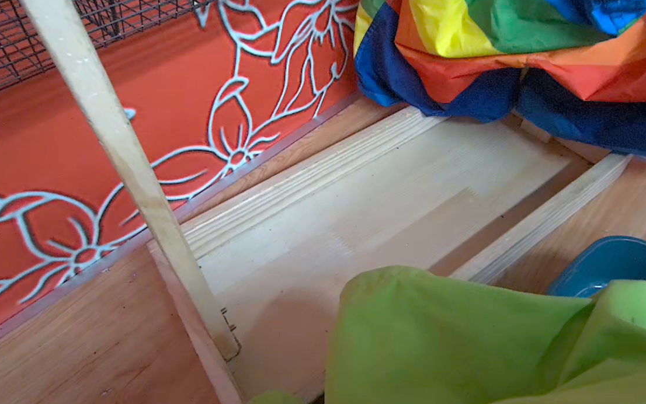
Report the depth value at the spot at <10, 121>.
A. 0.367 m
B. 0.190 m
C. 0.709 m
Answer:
A. 0.367 m
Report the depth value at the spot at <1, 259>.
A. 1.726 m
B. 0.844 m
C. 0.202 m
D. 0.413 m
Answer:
D. 0.413 m
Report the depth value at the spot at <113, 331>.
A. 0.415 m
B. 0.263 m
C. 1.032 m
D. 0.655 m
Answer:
A. 0.415 m
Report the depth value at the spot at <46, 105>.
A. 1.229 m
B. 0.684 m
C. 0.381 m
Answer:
C. 0.381 m
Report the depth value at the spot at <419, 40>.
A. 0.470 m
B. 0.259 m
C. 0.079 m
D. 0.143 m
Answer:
A. 0.470 m
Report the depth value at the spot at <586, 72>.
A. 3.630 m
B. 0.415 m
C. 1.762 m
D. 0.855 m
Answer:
B. 0.415 m
